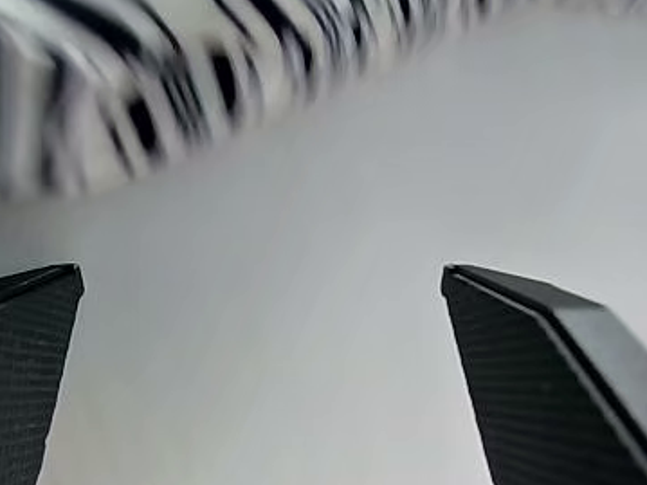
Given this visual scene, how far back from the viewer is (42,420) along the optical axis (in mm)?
80

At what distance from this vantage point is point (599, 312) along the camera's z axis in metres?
0.072

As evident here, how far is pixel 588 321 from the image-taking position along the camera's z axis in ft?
0.227

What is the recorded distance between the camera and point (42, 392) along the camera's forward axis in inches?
3.16

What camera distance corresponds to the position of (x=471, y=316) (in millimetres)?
91

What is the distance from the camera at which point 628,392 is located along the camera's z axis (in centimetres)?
6.0
